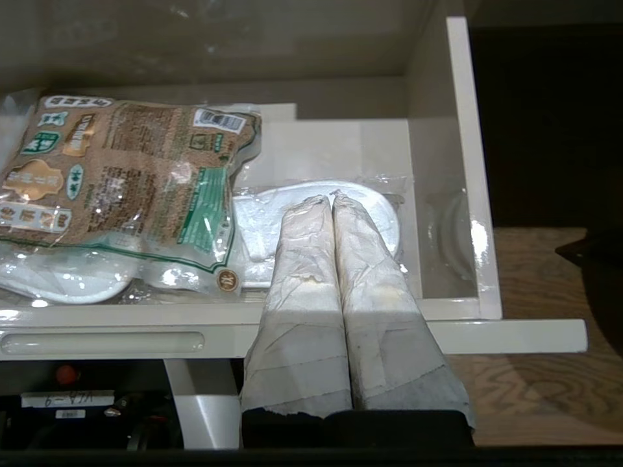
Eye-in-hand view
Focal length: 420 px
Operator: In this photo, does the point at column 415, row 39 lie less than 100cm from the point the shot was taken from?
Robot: Yep.
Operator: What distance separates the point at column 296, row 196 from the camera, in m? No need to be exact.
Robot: About 0.42m.
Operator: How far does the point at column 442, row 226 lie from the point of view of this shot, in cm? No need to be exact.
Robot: About 37cm.
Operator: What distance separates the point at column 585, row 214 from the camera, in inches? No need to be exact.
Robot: About 33in.
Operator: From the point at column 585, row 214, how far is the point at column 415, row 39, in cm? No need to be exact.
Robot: About 64cm.
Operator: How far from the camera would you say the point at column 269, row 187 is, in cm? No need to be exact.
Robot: About 45cm.
